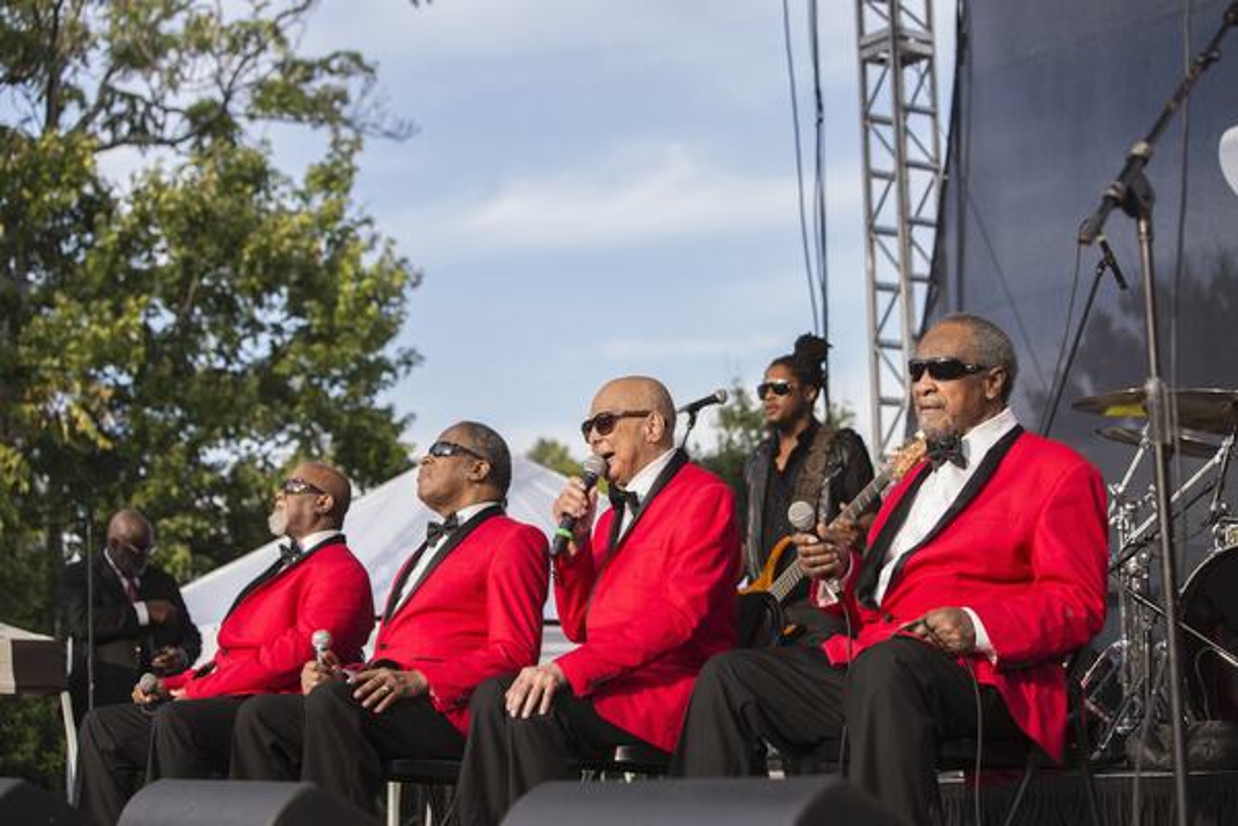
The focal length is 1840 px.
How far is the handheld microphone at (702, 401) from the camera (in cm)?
499.0
